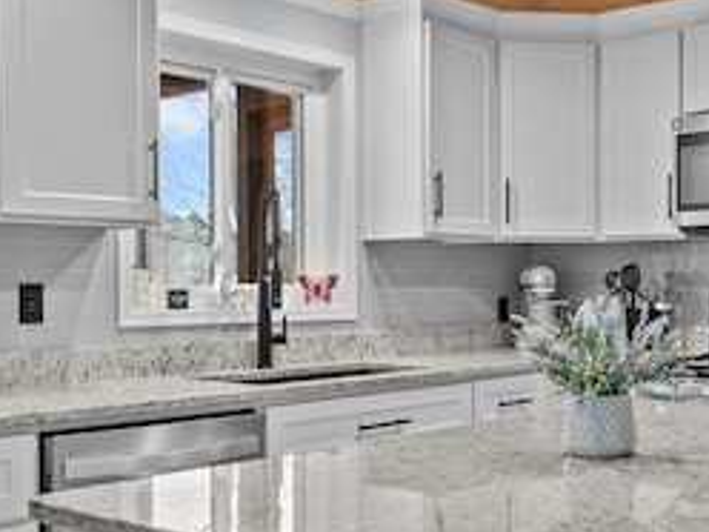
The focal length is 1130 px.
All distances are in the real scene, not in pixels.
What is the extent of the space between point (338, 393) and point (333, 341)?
87 cm

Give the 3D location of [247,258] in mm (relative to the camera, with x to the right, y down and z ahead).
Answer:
(-377, -21, 4277)

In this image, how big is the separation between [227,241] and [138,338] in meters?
0.60

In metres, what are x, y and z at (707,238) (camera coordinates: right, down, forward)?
(1.43, -0.12, 4.43)

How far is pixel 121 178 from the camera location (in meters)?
3.40

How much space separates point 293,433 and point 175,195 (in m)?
1.18

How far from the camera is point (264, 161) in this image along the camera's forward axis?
14.5ft

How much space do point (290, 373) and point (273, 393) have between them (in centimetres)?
78

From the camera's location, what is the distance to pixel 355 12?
14.7ft

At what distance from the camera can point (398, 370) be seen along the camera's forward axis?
393 cm

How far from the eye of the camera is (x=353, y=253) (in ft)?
14.7

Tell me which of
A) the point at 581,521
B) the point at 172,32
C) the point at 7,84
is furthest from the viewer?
the point at 172,32

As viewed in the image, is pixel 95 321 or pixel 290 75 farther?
pixel 290 75

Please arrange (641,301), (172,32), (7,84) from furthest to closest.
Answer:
(641,301) > (172,32) > (7,84)

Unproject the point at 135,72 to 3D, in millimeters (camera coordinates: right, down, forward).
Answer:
(-606, -547, 3431)

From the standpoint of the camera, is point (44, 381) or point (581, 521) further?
point (44, 381)

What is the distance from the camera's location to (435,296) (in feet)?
15.7

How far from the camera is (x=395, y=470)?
5.89 feet

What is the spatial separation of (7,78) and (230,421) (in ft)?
3.47

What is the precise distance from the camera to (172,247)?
4081 millimetres

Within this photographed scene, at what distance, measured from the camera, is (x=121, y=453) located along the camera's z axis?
114 inches

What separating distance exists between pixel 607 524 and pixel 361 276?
319 centimetres

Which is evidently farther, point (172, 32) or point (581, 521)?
point (172, 32)
